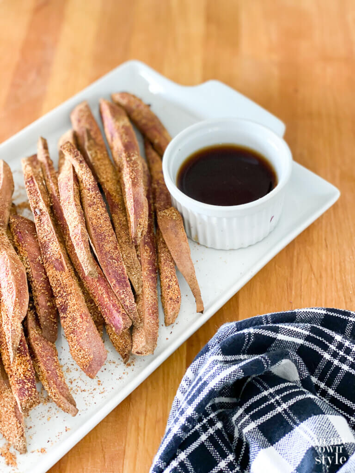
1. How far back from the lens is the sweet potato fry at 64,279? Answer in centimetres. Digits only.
40.8
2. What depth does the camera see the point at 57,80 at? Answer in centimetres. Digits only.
57.9
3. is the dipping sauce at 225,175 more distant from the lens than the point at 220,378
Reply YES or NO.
YES.
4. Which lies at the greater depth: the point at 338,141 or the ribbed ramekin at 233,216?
point at 338,141
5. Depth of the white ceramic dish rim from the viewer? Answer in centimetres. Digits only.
45.8
